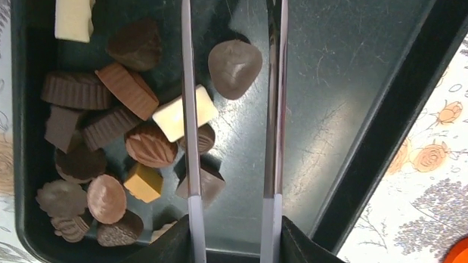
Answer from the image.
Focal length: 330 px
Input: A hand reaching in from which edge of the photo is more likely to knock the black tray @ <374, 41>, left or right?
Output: Right
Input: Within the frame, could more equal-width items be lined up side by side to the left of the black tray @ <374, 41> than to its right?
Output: Yes
